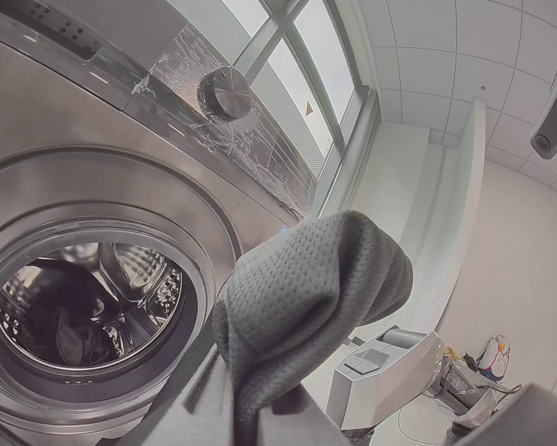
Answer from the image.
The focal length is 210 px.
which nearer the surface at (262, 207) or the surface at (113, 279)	The surface at (262, 207).
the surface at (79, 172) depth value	5 in.
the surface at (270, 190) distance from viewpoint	12 in.
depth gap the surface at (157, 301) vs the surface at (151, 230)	12 in.
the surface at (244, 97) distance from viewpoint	8 in.
